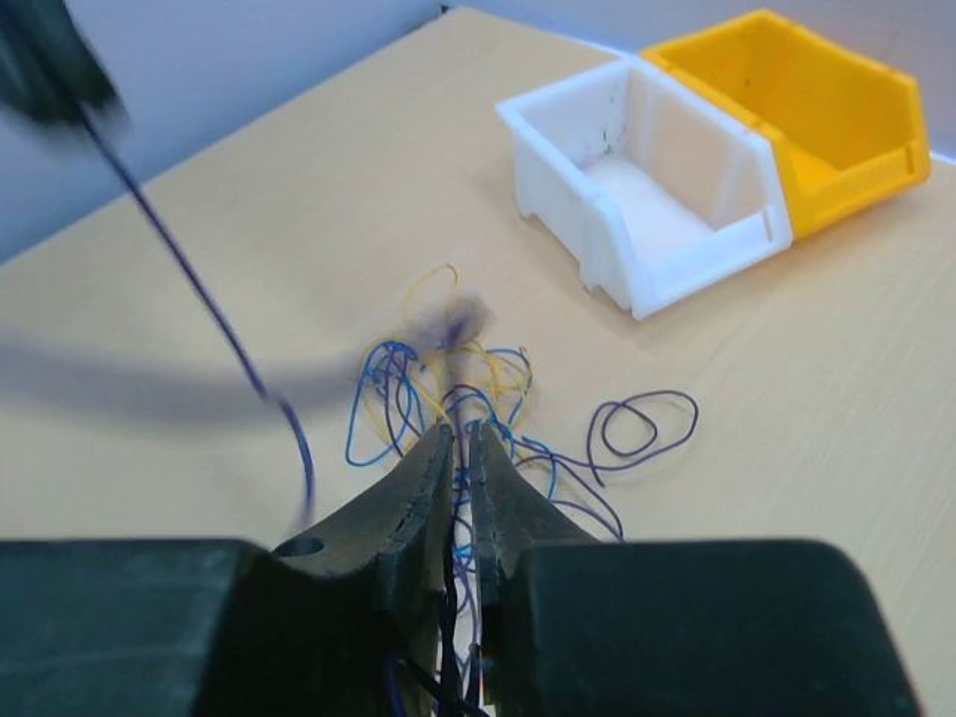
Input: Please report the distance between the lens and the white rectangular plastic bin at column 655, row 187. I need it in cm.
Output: 45.8 cm
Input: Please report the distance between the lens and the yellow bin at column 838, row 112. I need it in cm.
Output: 42.7 cm
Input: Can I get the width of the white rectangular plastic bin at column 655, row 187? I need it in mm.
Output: 153 mm
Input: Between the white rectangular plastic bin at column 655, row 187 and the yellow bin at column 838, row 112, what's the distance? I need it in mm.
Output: 138 mm
